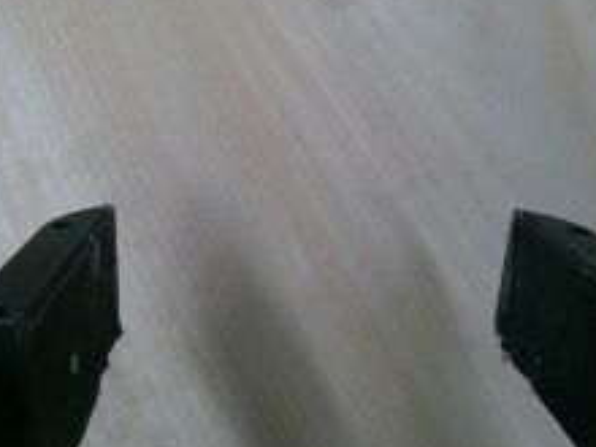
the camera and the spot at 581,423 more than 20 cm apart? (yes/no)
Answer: no
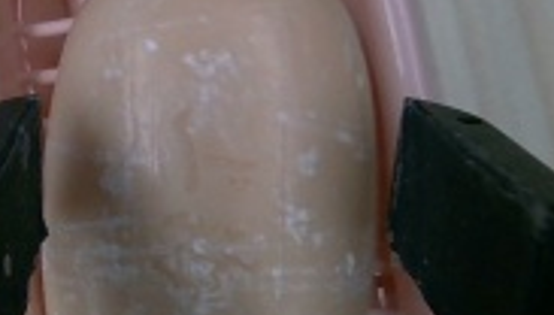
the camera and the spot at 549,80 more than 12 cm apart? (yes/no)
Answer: yes
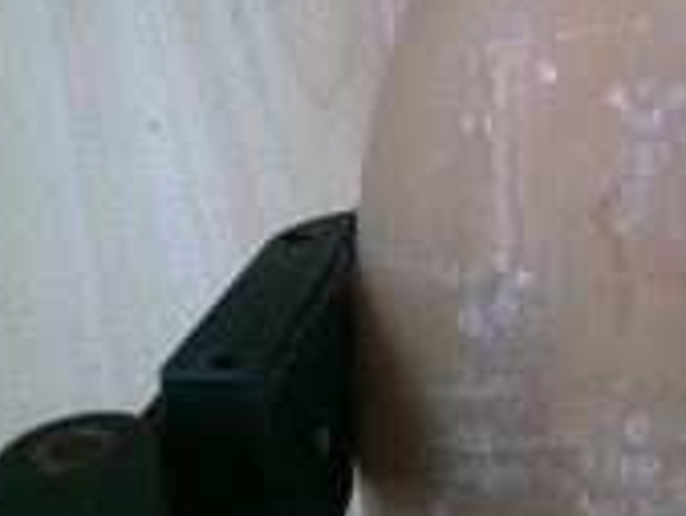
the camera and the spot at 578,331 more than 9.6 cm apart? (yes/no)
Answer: no
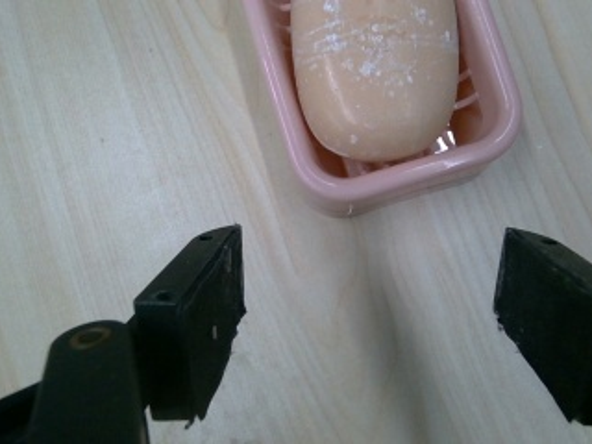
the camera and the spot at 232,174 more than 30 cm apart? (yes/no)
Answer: no
